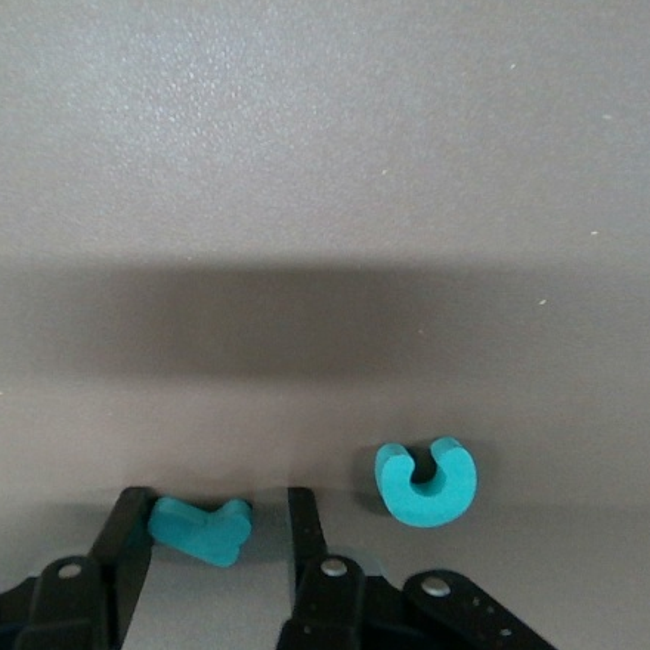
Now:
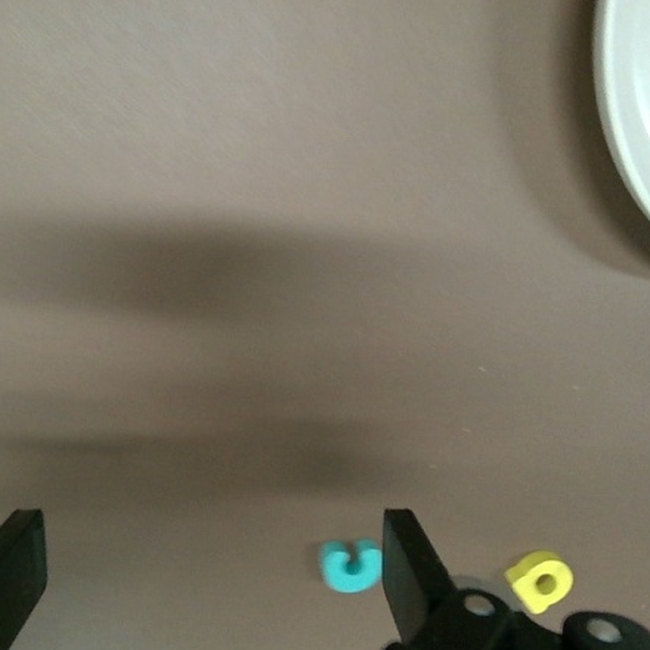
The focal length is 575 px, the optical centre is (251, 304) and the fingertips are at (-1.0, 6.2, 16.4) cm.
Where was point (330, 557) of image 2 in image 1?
[389, 470]
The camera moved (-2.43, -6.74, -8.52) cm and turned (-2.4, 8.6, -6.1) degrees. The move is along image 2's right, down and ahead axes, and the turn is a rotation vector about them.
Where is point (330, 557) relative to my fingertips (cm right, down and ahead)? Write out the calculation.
Same point in image 1: (389, 470)
Lens distortion: small
With the camera's turn undone = (389, 470) rotated by (2.4, -8.6, 6.1) degrees = (283, 450)
Shift in y = 450 − 557 = -107 px
Pixels from centre = 450 − 304 = 146 px
Depth = (focal length × move down − pixels from centre × move ahead) ÷ shift = (575 × (-6.74) − 146 × (-8.52)) ÷ (-107) = (-3875.5 − (-1243.92)) ÷ (-107) = -2631.58 ÷ (-107) = 24.6 cm
Right of the camera = (x − centre x) × depth ÷ focal length = (330 − 251) × 24.6 ÷ 575 = 3.4 cm
Down from the camera = (y − centre y) × depth ÷ focal length = (557 − 304) × 24.6 ÷ 575 = 10.8 cm
From the fingertips = (right, down, depth) − fingertips = (3.4, 10.8, 24.6) − (-1.0, 6.2, 16.4) = (4.4, 4.6, 8.2) cm
If I closed now, would that point be between the fingertips? no
